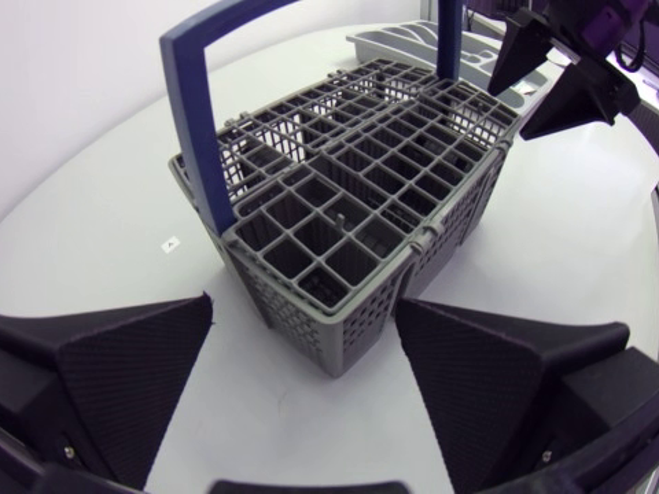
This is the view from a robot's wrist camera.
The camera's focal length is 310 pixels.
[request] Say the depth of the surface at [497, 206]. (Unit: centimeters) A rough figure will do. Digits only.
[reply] 30
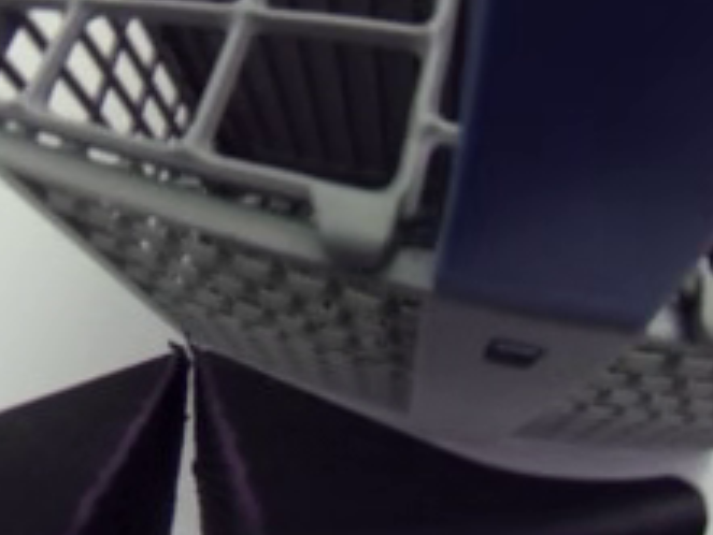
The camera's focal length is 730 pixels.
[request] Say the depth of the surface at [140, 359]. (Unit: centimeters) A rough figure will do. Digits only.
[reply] 19
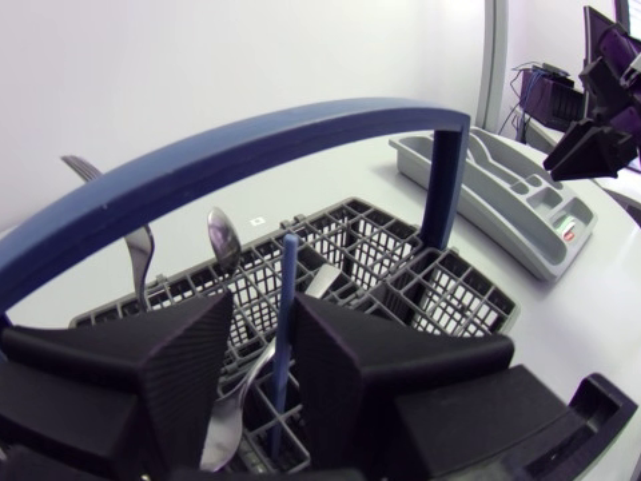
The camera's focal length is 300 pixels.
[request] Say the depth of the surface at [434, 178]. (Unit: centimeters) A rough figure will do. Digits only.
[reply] 16
